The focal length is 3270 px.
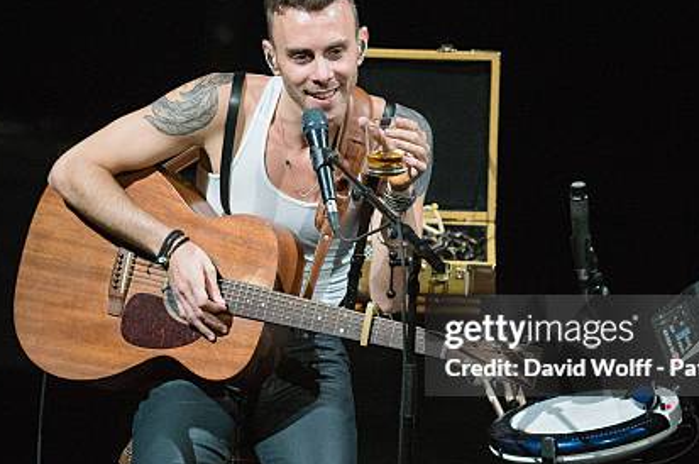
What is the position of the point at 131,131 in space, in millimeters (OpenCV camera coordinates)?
(-554, -256, 8302)

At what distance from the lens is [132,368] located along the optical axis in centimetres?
810

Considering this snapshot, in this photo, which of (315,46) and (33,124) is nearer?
(315,46)

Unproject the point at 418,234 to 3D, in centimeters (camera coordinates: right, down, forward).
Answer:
(16, 1, 733)

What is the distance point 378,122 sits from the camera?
775cm

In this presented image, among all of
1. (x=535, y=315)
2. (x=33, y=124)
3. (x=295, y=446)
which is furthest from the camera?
(x=33, y=124)

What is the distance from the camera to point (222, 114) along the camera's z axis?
8334 mm

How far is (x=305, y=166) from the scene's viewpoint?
8406mm

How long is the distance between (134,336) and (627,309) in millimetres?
2852

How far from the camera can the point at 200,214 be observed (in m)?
8.30

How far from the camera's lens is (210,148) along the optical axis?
8.41 metres

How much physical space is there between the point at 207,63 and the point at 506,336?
15.1 feet

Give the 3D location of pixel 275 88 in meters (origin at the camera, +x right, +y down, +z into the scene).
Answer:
(-0.19, -0.37, 8.43)

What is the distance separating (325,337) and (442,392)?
415cm

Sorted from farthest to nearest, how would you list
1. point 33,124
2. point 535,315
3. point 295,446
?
point 33,124, point 535,315, point 295,446

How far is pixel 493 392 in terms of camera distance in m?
8.24

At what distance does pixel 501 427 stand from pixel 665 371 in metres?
0.82

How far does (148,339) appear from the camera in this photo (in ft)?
26.7

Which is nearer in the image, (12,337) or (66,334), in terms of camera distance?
(66,334)

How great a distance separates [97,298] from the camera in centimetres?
836

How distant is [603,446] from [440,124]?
3596 mm

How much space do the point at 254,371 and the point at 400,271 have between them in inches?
23.2
